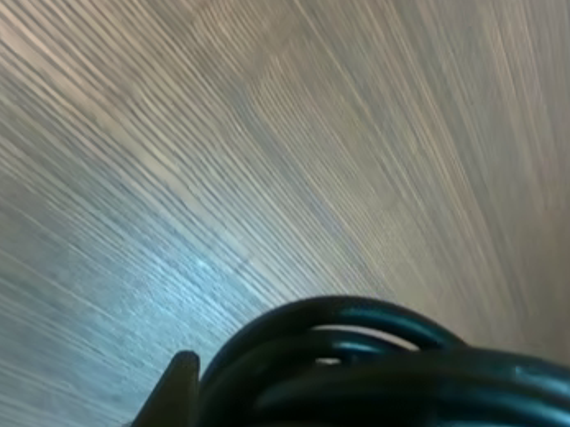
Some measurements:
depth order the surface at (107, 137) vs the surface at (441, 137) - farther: The surface at (441, 137).
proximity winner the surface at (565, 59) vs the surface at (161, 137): The surface at (161, 137).
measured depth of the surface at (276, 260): 27.1 cm.
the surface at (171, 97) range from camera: 20.1 cm.
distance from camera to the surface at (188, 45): 19.8 cm.
